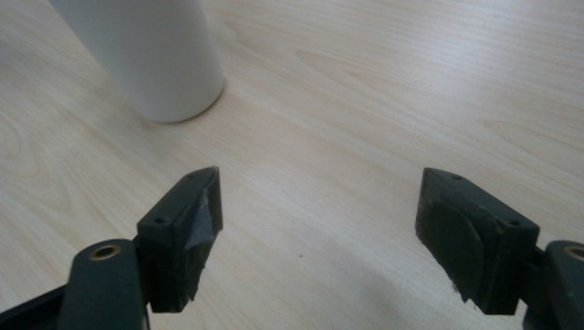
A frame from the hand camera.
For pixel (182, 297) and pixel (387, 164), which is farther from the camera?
Pixel (387, 164) lies farther out.
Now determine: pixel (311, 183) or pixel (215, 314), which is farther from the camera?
That's pixel (311, 183).
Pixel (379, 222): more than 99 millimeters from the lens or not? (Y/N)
Y
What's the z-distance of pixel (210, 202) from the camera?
89 millimeters, roughly.
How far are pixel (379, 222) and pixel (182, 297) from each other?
That's roughly 114 millimeters.
